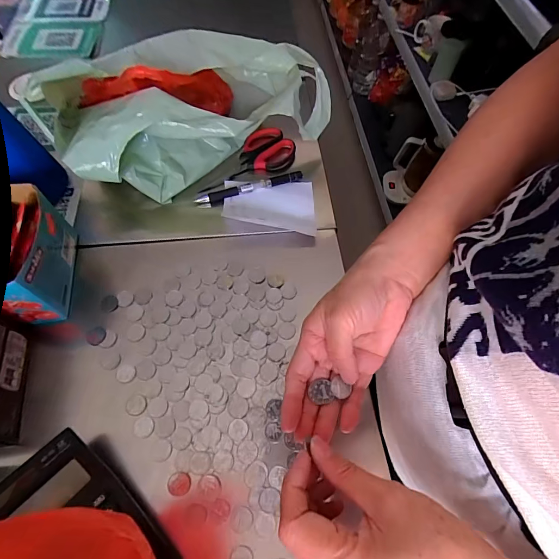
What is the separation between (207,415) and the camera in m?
0.325

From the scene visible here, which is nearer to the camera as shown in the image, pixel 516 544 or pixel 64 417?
pixel 516 544

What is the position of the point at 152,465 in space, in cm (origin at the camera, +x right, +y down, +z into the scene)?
(-10.9, 15.9, 30.5)

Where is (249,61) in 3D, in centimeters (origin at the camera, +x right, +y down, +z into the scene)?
(-3.8, -27.4, 43.6)

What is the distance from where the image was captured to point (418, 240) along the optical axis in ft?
0.910

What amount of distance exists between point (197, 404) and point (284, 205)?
249 mm

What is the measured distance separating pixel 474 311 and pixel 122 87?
1.384 feet

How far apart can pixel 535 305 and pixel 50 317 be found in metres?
0.397

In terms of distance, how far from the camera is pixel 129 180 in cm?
42.3

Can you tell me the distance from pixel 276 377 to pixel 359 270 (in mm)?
138

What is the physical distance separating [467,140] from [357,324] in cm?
17.1

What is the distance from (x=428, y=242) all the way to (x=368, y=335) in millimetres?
89

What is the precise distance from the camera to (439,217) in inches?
10.73

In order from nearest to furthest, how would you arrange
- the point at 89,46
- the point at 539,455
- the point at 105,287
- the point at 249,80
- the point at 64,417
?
the point at 539,455, the point at 64,417, the point at 105,287, the point at 249,80, the point at 89,46

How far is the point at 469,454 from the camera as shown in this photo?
235mm

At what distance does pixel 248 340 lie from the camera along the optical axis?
0.358 m

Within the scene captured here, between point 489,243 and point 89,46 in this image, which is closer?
point 489,243

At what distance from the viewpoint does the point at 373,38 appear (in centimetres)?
155.8

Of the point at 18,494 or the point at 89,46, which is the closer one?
the point at 18,494

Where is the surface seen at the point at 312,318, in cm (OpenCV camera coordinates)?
(2.8, 3.3, 29.0)

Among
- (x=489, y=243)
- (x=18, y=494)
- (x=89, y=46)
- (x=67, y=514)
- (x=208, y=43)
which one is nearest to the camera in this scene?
(x=67, y=514)

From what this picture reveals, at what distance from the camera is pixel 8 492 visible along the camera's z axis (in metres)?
0.267

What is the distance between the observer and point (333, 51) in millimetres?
1982
